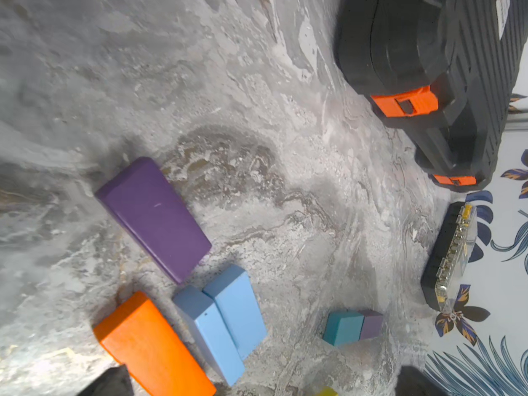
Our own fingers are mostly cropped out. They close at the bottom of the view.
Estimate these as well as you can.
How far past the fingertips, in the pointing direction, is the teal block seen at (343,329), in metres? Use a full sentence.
To be level with the teal block seen at (343,329), the gripper must still advance 0.164 metres.
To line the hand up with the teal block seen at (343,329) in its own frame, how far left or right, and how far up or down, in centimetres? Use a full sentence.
To line the gripper up with the teal block seen at (343,329) in its own frame, it should move 8.7 centimetres to the right and 14.6 centimetres down.
